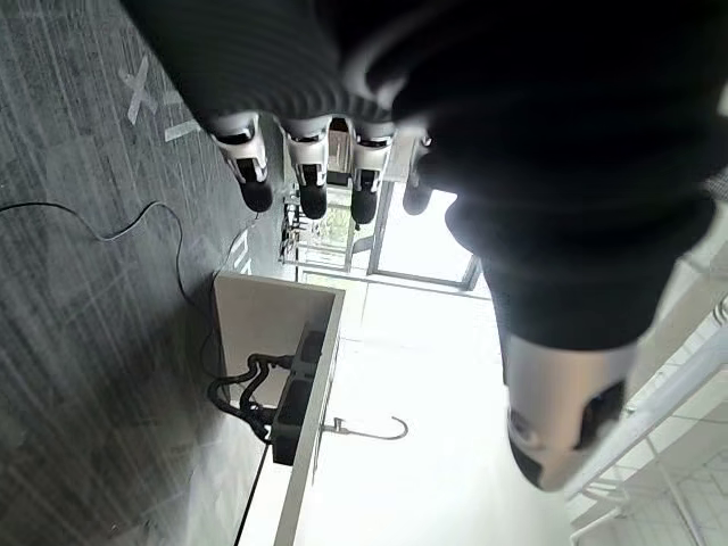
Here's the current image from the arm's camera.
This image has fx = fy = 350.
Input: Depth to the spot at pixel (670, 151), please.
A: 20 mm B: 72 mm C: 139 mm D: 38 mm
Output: B
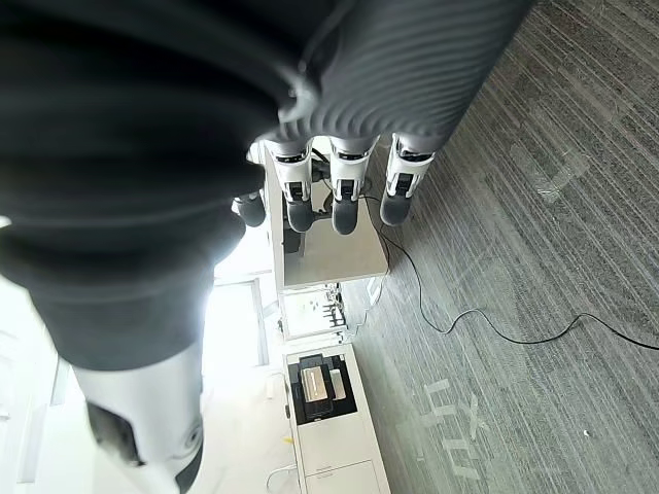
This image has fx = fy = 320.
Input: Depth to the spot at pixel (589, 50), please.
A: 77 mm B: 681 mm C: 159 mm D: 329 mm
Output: B
